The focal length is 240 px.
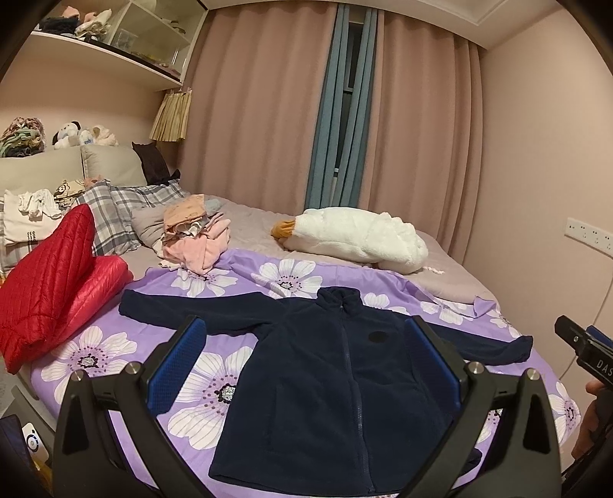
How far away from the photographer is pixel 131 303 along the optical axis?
1.448 ft

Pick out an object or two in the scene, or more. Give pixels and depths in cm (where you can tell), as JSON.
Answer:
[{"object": "dark navy fleece jacket", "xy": [326, 375], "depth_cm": 37.0}, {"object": "red quilted jacket", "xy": [50, 291]}, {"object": "white plush goose", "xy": [356, 238], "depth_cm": 78.2}, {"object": "purple flowered sheet", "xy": [115, 345]}]

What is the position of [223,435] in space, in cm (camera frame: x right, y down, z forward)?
(-11.6, 25.4, 23.5)

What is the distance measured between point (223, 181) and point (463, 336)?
1.536 m

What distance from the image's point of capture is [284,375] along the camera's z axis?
357 millimetres

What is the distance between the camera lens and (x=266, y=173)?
142.4 cm

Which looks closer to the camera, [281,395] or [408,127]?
[281,395]

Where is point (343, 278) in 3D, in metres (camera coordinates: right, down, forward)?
(0.113, 0.085, 0.732)

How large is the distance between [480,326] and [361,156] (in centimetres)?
115.5

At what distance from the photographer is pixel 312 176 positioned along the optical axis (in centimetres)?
140.2

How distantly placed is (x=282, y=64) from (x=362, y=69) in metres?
0.535

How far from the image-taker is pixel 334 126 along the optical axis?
1306 millimetres

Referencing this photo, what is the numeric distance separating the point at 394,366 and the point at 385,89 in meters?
1.564

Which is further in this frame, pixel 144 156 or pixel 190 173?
pixel 190 173

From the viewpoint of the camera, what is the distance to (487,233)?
4.023ft

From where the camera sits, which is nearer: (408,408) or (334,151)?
(408,408)

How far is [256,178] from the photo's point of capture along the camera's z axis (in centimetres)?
144.0

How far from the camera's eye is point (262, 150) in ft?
4.551
